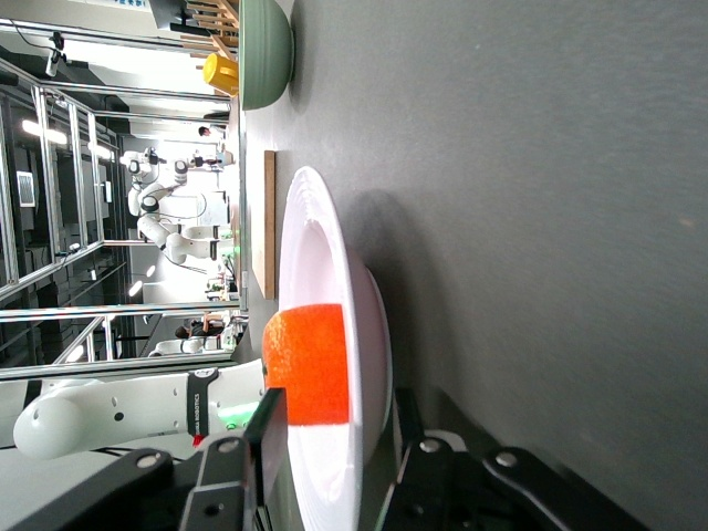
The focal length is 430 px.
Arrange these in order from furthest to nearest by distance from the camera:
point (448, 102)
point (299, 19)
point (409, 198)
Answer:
point (299, 19)
point (409, 198)
point (448, 102)

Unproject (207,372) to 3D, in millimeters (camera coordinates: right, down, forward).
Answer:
(-286, 201, 816)

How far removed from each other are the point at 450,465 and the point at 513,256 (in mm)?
60

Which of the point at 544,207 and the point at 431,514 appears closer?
the point at 431,514

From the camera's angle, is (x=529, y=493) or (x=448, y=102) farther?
(x=448, y=102)

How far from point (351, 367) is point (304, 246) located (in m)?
0.16

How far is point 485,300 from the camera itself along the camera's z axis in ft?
0.45

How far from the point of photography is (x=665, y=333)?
0.269ft

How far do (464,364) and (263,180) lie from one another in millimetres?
569

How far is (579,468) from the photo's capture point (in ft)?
0.34

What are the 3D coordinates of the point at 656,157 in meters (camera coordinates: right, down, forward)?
(0.059, -0.021, 0.083)

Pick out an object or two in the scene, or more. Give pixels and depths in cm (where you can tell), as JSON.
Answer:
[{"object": "plate", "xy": [332, 254]}, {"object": "orange", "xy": [310, 364], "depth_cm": 19.2}]

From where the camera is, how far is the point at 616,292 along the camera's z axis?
0.302 ft

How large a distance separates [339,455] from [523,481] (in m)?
0.17

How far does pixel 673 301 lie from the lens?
0.264 ft

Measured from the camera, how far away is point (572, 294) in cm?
10.4

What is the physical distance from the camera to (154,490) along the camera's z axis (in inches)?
4.12

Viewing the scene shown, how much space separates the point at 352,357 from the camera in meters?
0.15
